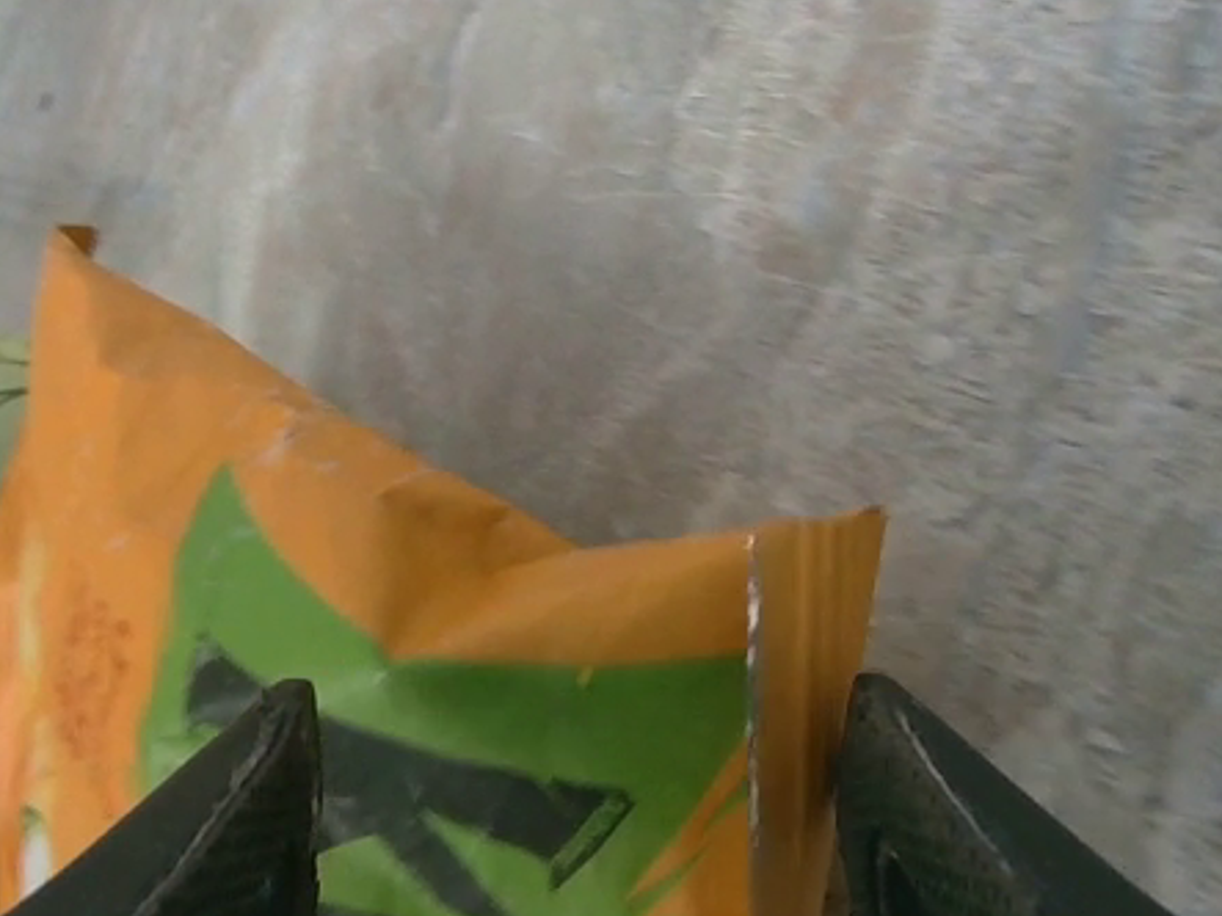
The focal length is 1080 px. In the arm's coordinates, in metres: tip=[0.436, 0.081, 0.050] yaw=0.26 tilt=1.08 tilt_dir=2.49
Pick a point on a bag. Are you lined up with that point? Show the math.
Bag: pixel (564, 724)
Where the gripper would land if lowered vertically: (655, 732)
Offset right in the image ≈ -0.008 m
Offset up in the image ≈ 0.001 m
Image right, in the arm's axes = (cos(yaw), sin(yaw)) = (cos(0.26), sin(0.26)) = (0.966, 0.257)
Image up, in the arm's axes = (-sin(yaw), cos(yaw)) = (-0.257, 0.966)
Move = offset right · image right + offset up · image up = -0.008 · (0.966, 0.257) + 0.001 · (-0.257, 0.966) = (-0.008, -0.001) m
Goal = tip + move = (0.436, 0.081) + (-0.008, -0.001) = (0.428, 0.080) m
Length of the move = √((-0.008)² + (-0.001)²) = 0.008 m
Lined up (within 0.02 m)? 0.008 < 0.02, so yes
